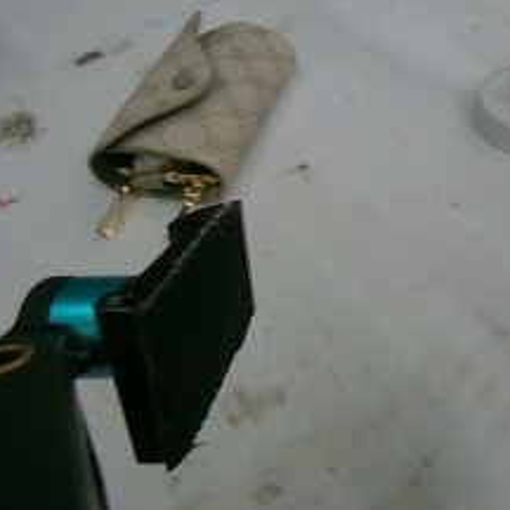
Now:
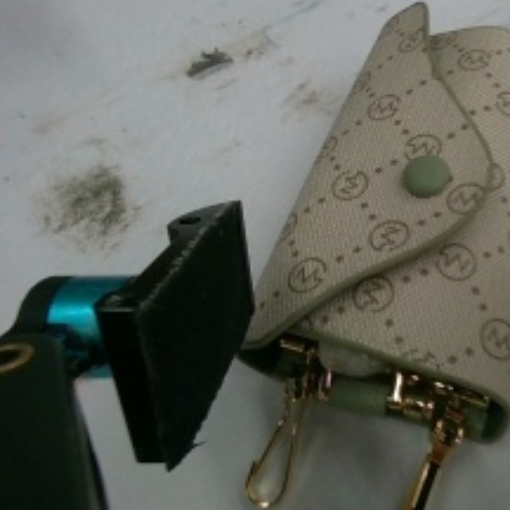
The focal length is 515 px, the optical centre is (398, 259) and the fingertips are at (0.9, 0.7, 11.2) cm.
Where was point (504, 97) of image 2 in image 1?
[236, 52]
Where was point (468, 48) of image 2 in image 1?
[223, 32]
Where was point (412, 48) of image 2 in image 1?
[189, 32]
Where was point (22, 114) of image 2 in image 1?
out of view
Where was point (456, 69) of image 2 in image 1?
[213, 42]
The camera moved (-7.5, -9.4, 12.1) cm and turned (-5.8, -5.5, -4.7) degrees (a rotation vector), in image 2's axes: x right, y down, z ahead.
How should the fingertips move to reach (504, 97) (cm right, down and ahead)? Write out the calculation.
Same point in image 1: (236, 52)
Lens distortion: small
Corrected for the turn = (236, 52) rotated by (5.8, 5.5, 4.7) degrees = (302, -16)
Parallax in x = 302 - 504 = -202 px
Pixels from centre = 302 - 398 = -96 px
Depth = (focal length * move right - pixels from centre * move ahead) / parallax = (515 * (-7.5) - (-96) * 12.1) / (-202) = (-3862.5 - (-1161.6)) / (-202) = -2700.9 / (-202) = 13.4 cm
Right of the camera = (x - centre x) * depth / focal length = (504 - 398) * 13.4 / 515 = 2.8 cm
Down from the camera = (y - centre y) * depth / focal length = (97 - 259) * 13.4 / 515 = -4.2 cm
From the fingertips = (right, down, depth) - fingertips = (2.8, -4.2, 13.4) - (0.9, 0.7, 11.2) = (1.9, -4.9, 2.2) cm
Would the fingertips close on that exact spot? no
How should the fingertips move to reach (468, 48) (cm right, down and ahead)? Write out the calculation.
Same point in image 1: (223, 32)
Lens distortion: small
Corrected for the turn = (223, 32) rotated by (5.8, 5.5, 4.7) degrees = (291, -38)
Parallax in x = 291 - 468 = -177 px
Pixels from centre = 291 - 398 = -107 px
Depth = (focal length * move right - pixels from centre * move ahead) / parallax = (515 * (-7.5) - (-107) * 12.1) / (-177) = (-3862.5 - (-1294.7)) / (-177) = -2567.8 / (-177) = 14.5 cm
Right of the camera = (x - centre x) * depth / focal length = (468 - 398) * 14.5 / 515 = 2.0 cm
Down from the camera = (y - centre y) * depth / focal length = (48 - 259) * 14.5 / 515 = -5.9 cm
From the fingertips = (right, down, depth) - fingertips = (2.0, -5.9, 14.5) - (0.9, 0.7, 11.2) = (1.1, -6.6, 3.3) cm
Would the fingertips close on that exact spot? no
